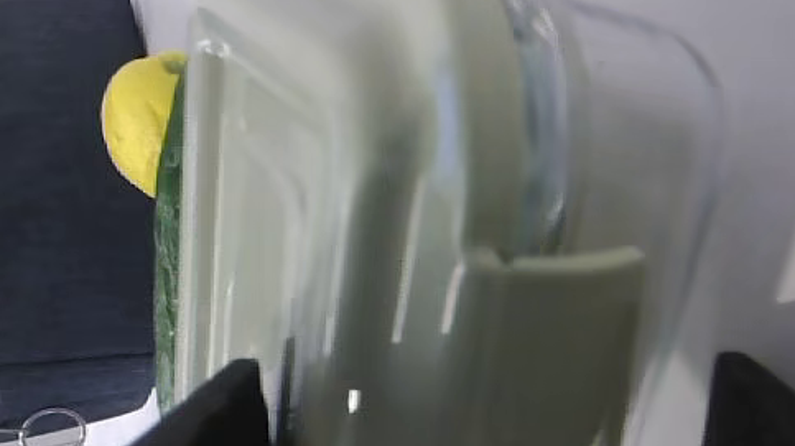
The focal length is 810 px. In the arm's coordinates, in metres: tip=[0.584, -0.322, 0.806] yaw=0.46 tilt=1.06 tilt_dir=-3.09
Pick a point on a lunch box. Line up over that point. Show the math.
Lunch box: at (407, 206)
Spot straight below the gripper: (483, 411)
Error right in the image: about 0.023 m (measured parallel to the ground, though from here the point appears left of the landing spot)
Error up in the image: about 0.031 m
Image right, in the arm's axes = (cos(yaw), sin(yaw)) = (cos(0.46), sin(0.46)) = (0.896, 0.444)
Image up, in the arm's axes = (-sin(yaw), cos(yaw)) = (-0.444, 0.896)
Move = error right * image right + error up * image up = 0.023 * (0.896, 0.444) + 0.031 * (-0.444, 0.896) = (0.007, 0.038) m
New position = tip + move = (0.584, -0.322) + (0.007, 0.038) = (0.591, -0.284) m
Distance to move = sqrt(0.007^2 + 0.038^2) = 0.039 m
Lined up already (within 0.02 m)? 0.039 >= 0.02, so no
